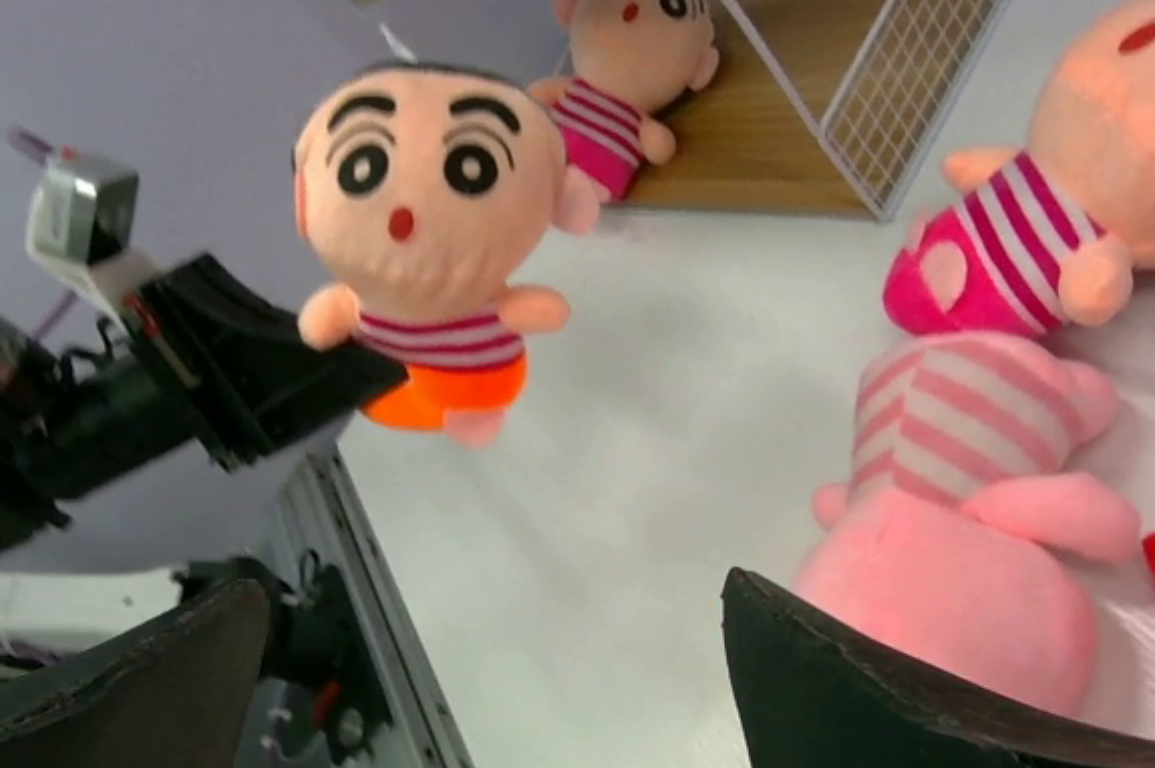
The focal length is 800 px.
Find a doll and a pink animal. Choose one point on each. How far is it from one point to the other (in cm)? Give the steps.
Doll: pixel (437, 175), depth ~ 31.3 cm
Pink animal: pixel (932, 561), depth ~ 29.5 cm
Offset in the image plane ~ 23.9 cm
Depth offset = 31.3 - 29.5 = 1.8 cm
Distance = sqrt(offset in the image plane**2 + depth offset**2) = sqrt(23.9**2 + 1.8**2) = 24.0 cm
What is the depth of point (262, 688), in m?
0.78
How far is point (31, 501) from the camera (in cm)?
42.4
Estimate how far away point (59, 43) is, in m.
0.63
